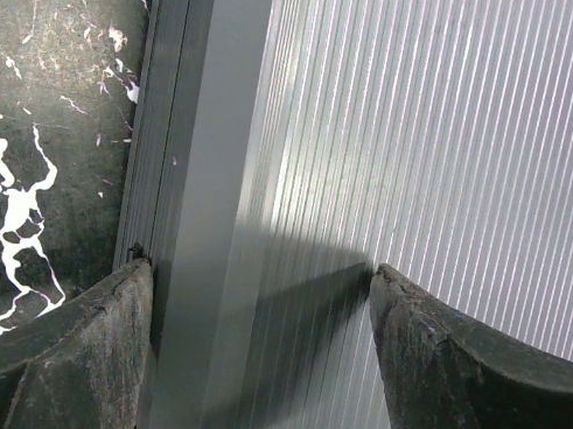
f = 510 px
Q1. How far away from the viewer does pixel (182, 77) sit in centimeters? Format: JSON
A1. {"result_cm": 13.9}

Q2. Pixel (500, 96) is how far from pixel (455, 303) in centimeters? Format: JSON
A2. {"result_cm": 6.9}

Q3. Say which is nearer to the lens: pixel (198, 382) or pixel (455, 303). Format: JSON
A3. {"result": "pixel (198, 382)"}

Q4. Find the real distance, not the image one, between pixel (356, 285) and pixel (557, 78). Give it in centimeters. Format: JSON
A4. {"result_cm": 10.2}

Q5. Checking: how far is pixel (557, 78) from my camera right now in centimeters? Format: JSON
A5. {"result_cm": 17.4}

